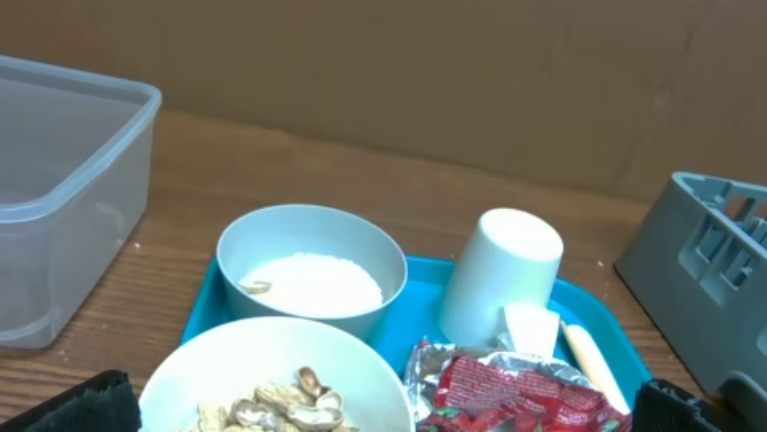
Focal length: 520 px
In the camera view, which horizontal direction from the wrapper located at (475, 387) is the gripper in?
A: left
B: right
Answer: A
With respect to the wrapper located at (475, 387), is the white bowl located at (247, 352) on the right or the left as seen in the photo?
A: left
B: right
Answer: A
